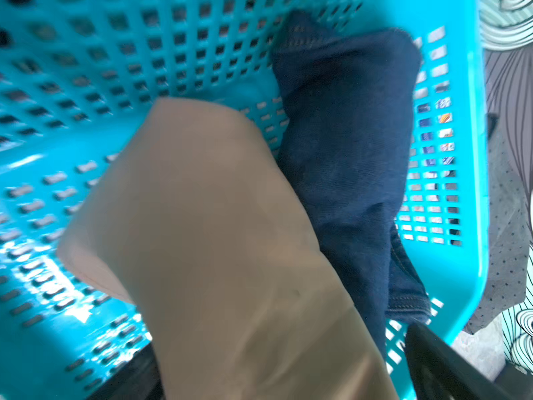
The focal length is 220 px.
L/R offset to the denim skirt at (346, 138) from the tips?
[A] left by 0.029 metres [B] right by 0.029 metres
[B]
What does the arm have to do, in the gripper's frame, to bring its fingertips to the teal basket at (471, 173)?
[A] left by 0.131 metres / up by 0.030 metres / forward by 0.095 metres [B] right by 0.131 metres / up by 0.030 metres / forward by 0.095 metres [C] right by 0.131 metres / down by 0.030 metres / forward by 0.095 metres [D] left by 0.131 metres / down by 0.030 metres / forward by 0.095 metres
[B]
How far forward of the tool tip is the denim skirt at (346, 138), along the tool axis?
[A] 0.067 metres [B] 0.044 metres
[A]
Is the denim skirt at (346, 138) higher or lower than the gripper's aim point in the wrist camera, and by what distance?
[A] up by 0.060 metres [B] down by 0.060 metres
[A]
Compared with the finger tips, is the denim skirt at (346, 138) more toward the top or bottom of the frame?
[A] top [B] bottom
[A]
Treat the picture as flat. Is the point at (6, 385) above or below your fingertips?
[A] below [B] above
[A]
